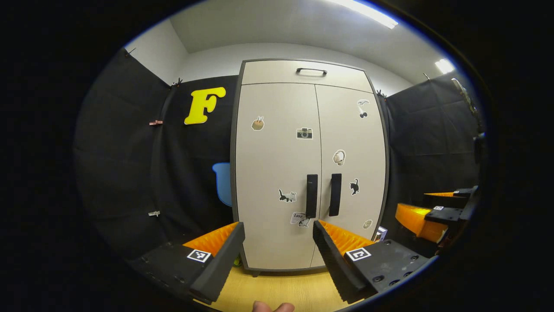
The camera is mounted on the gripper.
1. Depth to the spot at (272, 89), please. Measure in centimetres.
About 41.2cm from the camera.
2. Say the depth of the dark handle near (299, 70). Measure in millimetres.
Maybe 413mm.
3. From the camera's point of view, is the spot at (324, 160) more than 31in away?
No.
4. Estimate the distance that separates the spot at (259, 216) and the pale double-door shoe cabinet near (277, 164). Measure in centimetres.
I'd say 19.0cm.
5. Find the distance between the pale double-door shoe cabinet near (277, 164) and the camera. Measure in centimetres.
It's 39.7cm away.
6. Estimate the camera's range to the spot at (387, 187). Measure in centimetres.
It's 37.1cm away.
